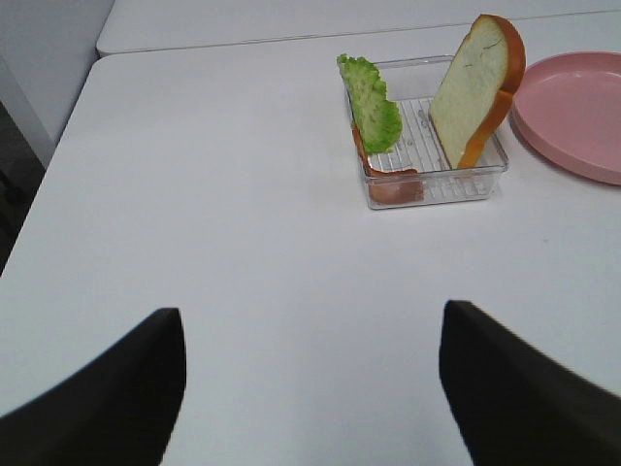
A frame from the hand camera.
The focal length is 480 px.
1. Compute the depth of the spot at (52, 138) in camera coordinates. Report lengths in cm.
58.5 centimeters
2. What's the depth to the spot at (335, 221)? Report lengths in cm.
46.8 centimeters
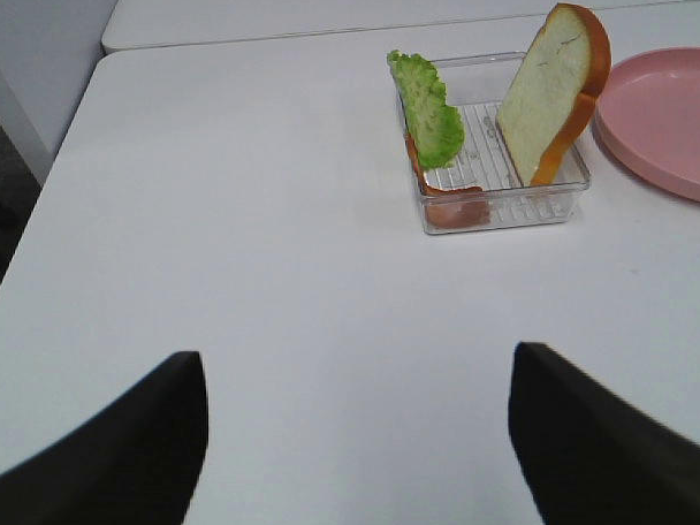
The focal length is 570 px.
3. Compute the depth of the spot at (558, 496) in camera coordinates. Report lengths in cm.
10.0 centimeters
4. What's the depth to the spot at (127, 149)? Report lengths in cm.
56.6 centimeters
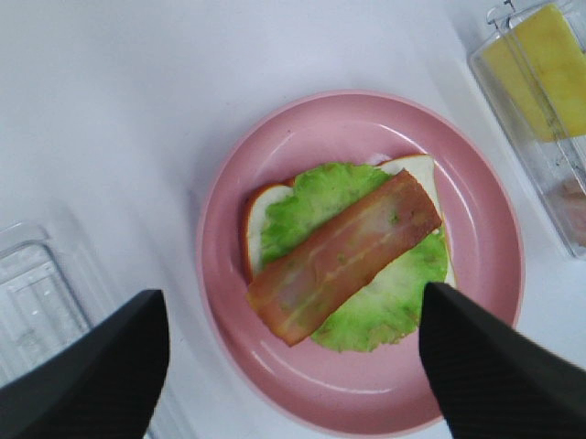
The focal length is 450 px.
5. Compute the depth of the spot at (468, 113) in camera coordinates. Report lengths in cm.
34.4 centimeters
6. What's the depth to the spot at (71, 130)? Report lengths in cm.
27.8 centimeters
